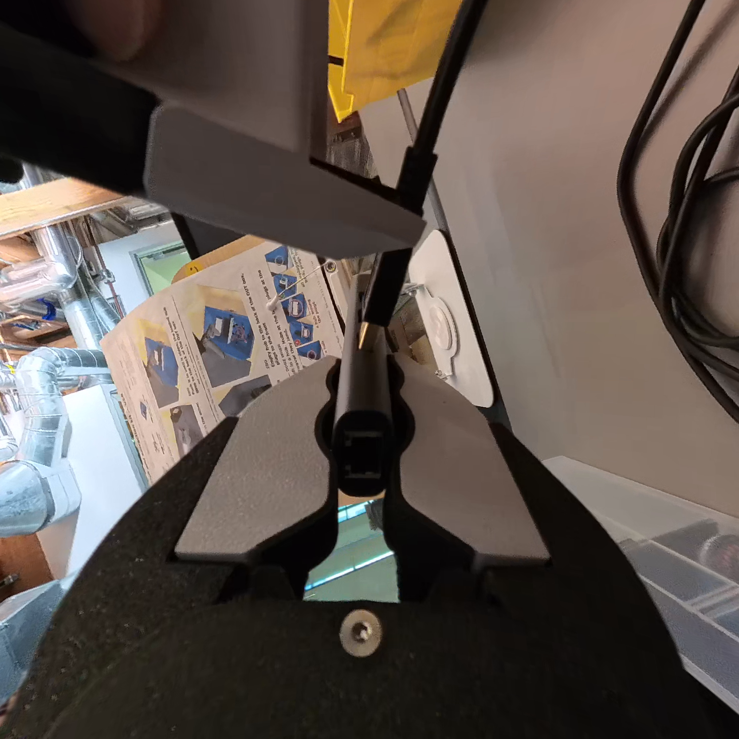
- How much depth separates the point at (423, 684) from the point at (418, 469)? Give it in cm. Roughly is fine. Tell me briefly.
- 4 centimeters farther.
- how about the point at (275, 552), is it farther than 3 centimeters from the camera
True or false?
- true
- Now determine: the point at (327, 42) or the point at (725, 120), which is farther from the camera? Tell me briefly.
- Looks like the point at (725, 120).
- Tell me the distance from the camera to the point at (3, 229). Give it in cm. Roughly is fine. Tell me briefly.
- 247 centimeters, roughly.
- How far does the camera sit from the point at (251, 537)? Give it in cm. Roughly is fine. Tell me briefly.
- It's 6 centimeters away.
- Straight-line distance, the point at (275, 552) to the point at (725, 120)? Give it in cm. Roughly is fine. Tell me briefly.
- My estimate is 22 centimeters.
